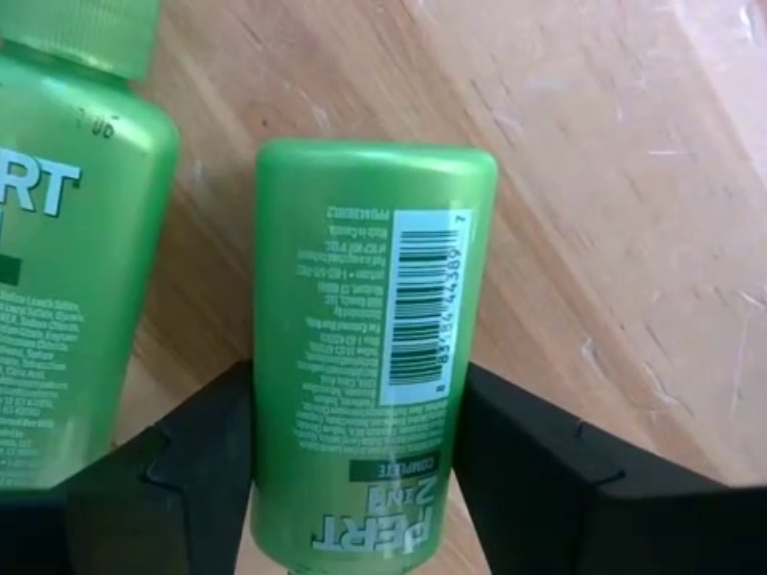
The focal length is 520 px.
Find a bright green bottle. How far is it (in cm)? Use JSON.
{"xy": [373, 216], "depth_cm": 7.3}
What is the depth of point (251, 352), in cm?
10.8
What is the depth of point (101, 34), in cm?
7.3
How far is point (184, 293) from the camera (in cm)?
10.5
